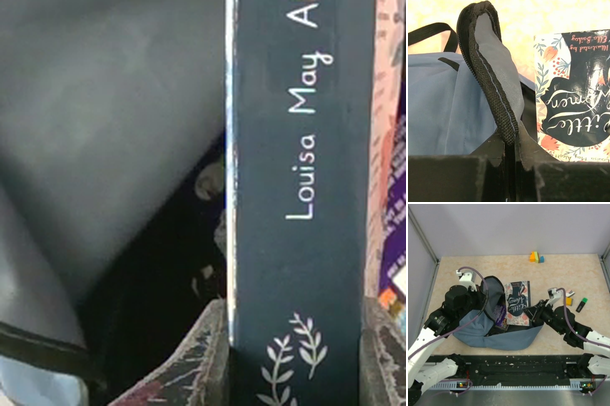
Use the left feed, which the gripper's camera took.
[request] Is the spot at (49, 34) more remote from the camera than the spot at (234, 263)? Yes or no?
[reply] Yes
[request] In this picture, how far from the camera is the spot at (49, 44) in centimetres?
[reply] Depth: 26.4 centimeters.
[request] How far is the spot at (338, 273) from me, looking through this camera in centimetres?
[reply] Roughly 11.0 centimeters from the viewpoint.
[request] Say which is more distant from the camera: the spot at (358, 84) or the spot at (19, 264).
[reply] Probably the spot at (19, 264).
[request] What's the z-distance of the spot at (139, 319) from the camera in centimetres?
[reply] 35.5 centimeters or so.
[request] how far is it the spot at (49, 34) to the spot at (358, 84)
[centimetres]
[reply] Estimated: 18.0 centimeters.
